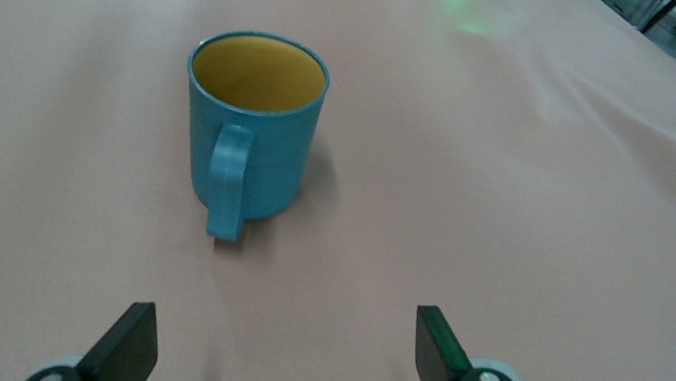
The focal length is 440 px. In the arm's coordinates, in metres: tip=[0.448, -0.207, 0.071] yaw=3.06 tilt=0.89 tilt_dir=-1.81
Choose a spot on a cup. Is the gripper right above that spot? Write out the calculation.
Cup: at (258, 84)
Going straight down, the gripper lands at: (267, 378)
Error right in the picture ≈ -0.022 m
Error up in the picture ≈ 0.164 m
Picture right, in the arm's axes = (cos(yaw), sin(yaw)) = (cos(3.06), sin(3.06)) = (-0.997, 0.082)
Picture up, in the arm's axes = (-sin(yaw), cos(yaw)) = (-0.082, -0.997)
Move = error right × picture right + error up × picture up = -0.022 × (-0.997, 0.082) + 0.164 × (-0.082, -0.997) = (0.008, -0.165) m
Target = tip + move = (0.448, -0.207) + (0.008, -0.165) = (0.456, -0.372) m
Length of the move = √(0.008² + (-0.165)²) = 0.165 m
Lined up (within 0.02 m)? 0.165 ≥ 0.02, so no
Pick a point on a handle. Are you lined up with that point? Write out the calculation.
Handle: at (235, 140)
Going straight down, the gripper lands at: (267, 378)
Error right in the picture ≈ -0.029 m
Error up in the picture ≈ 0.088 m
Picture right, in the arm's axes = (cos(yaw), sin(yaw)) = (cos(3.06), sin(3.06)) = (-0.997, 0.082)
Picture up, in the arm's axes = (-sin(yaw), cos(yaw)) = (-0.082, -0.997)
Move = error right × picture right + error up × picture up = -0.029 × (-0.997, 0.082) + 0.088 × (-0.082, -0.997) = (0.022, -0.090) m
Target = tip + move = (0.448, -0.207) + (0.022, -0.090) = (0.470, -0.297) m
Length of the move = √(0.022² + (-0.090)²) = 0.093 m
Lined up (within 0.02 m)? 0.093 ≥ 0.02, so no
